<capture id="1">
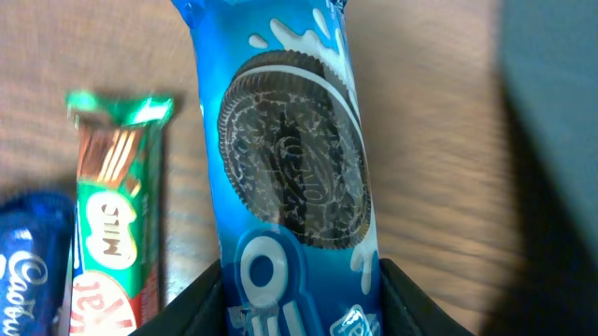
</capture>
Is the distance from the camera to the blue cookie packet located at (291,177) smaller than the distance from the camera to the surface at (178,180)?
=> Yes
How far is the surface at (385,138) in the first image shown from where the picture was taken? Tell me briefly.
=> Around 161 mm.
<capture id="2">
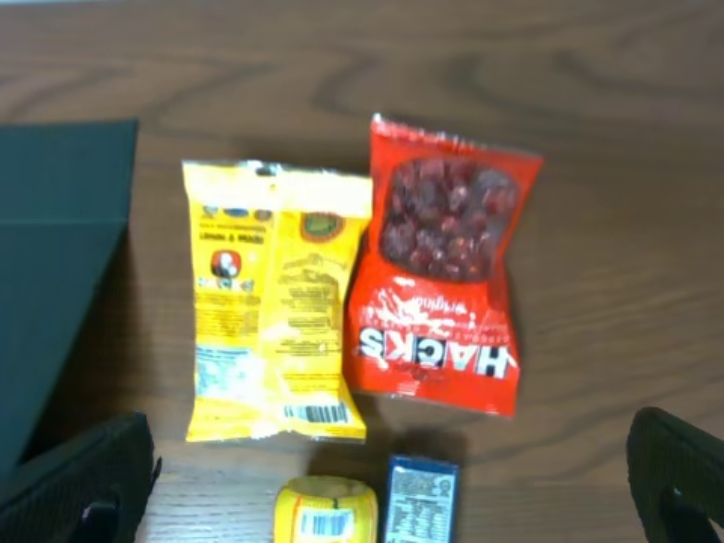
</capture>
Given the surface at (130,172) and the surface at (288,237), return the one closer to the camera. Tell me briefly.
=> The surface at (288,237), it seems.
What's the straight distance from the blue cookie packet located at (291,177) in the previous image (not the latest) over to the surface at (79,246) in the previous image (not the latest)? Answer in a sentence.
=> They're about 86 mm apart.
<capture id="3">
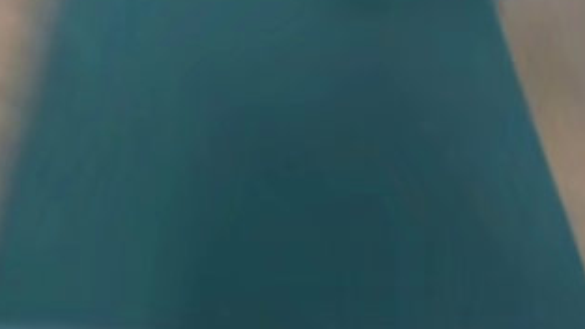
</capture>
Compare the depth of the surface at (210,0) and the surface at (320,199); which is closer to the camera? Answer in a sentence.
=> I'd say the surface at (320,199).
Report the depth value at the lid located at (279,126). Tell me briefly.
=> Roughly 214 mm from the viewpoint.
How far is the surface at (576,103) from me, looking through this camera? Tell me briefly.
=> Close to 299 mm.
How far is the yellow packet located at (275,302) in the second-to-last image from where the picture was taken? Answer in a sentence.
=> That's 285 mm.
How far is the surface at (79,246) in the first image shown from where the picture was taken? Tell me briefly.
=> About 106 mm from the camera.
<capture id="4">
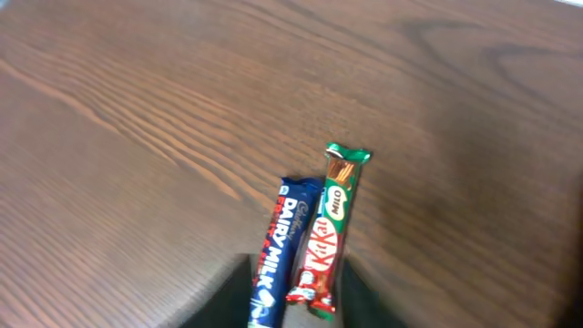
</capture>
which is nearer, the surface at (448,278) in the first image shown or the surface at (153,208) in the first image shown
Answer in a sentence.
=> The surface at (153,208) in the first image shown is the nearer one.
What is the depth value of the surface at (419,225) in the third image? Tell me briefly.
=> Estimated at 201 mm.
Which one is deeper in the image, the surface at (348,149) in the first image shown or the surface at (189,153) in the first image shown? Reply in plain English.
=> Looks like the surface at (189,153) in the first image shown.
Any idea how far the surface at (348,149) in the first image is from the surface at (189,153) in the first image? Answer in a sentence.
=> I get 86 mm.
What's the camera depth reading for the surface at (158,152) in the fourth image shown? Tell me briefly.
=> Roughly 303 mm.
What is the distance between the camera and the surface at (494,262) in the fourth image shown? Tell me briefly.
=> Approximately 235 mm.
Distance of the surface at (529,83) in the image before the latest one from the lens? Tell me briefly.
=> Approximately 295 mm.
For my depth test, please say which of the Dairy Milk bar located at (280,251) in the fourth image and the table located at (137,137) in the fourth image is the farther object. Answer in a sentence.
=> It's the table.
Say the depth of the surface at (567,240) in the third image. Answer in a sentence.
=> It's 212 mm away.
